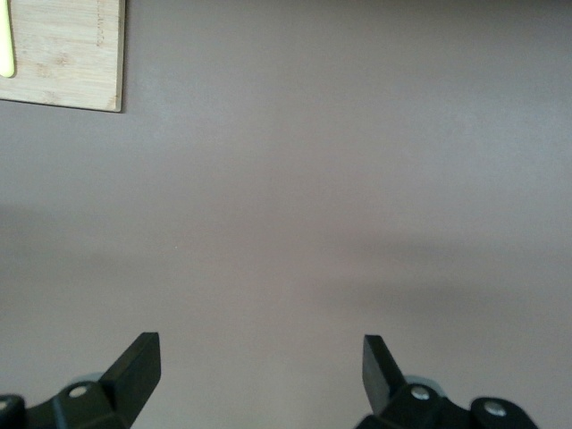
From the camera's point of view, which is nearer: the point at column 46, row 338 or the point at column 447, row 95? point at column 447, row 95
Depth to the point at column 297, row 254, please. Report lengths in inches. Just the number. 22.0
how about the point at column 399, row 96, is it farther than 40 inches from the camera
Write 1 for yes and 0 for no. 0
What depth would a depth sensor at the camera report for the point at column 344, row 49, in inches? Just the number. 19.9
